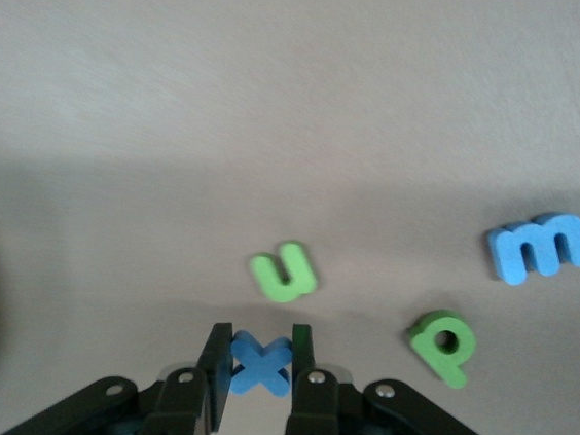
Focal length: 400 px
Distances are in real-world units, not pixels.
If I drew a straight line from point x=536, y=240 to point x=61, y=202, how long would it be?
0.212 m
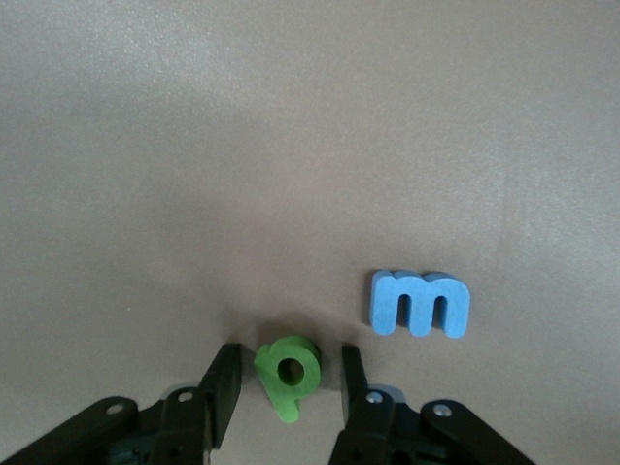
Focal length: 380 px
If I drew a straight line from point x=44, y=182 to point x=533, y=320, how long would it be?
0.201 m
